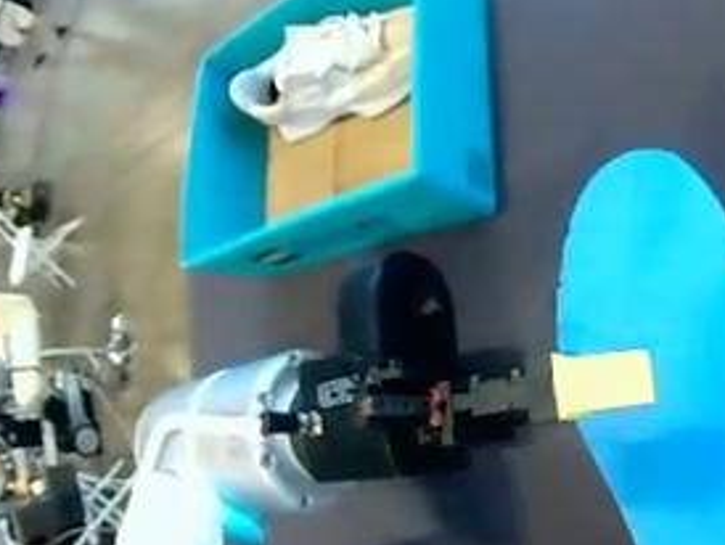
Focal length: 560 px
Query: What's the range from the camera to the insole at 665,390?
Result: Around 19.4cm.
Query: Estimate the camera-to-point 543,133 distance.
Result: Around 53.4cm.
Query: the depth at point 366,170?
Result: Around 67.7cm.
